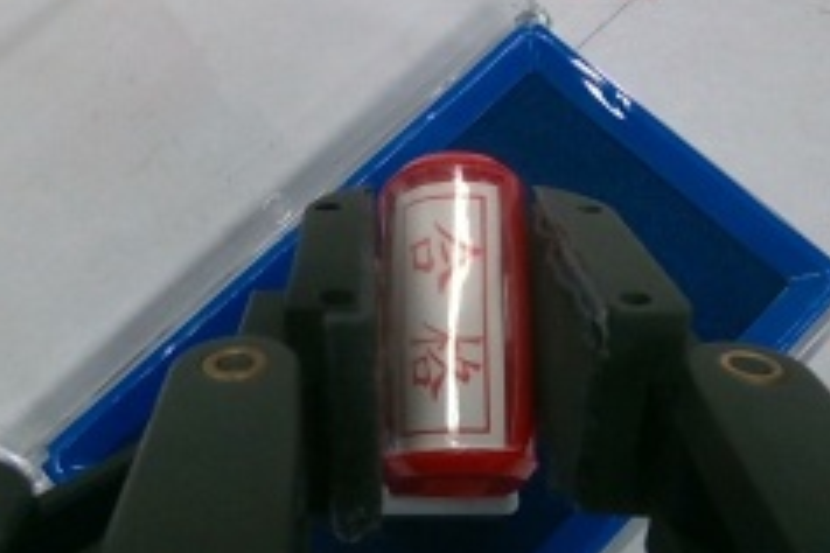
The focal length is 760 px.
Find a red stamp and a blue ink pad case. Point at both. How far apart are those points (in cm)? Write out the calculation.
Red stamp: pixel (457, 327), depth ~ 10.4 cm
Blue ink pad case: pixel (688, 250), depth ~ 14.5 cm
Offset in the image plane ~ 5.0 cm
Depth offset = 14.5 - 10.4 = 4.1 cm
Straight-line distance = sqrt(offset in the image plane**2 + depth offset**2) = sqrt(5.0**2 + 4.1**2) = 6.5 cm
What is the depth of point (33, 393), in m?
0.160
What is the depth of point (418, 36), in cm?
17.8
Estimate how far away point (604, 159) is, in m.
0.152
